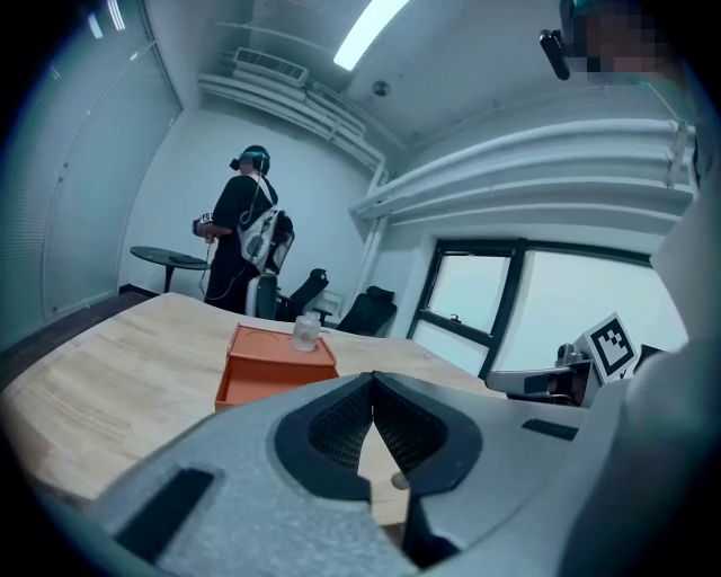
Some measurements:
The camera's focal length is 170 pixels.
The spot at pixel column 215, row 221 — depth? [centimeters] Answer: 68 centimeters
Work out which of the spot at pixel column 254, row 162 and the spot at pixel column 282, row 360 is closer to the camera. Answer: the spot at pixel column 282, row 360
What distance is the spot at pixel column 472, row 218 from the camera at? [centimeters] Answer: 132 centimeters
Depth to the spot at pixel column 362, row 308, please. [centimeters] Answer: 188 centimeters
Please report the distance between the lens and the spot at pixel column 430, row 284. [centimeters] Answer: 186 centimeters
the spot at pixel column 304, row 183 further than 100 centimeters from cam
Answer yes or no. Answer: yes
